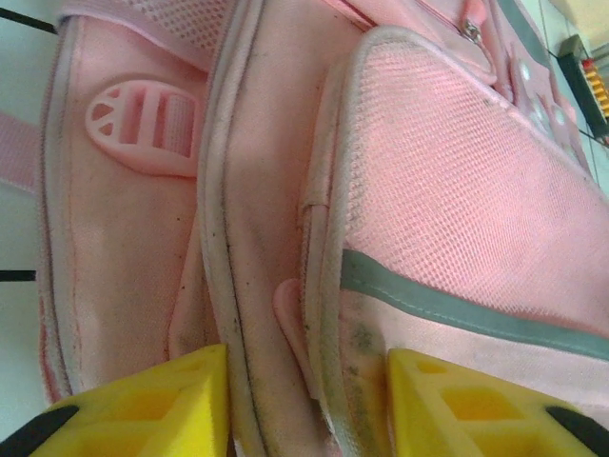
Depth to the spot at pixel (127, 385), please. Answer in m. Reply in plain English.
Maybe 0.072m.

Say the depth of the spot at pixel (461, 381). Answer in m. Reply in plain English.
About 0.073m from the camera.

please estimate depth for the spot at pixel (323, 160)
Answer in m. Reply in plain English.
Its depth is about 0.100m.

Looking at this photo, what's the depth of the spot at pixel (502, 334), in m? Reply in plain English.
The camera is 0.124m from the spot at pixel (502, 334).

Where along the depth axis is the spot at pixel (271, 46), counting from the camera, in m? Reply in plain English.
That's 0.111m.

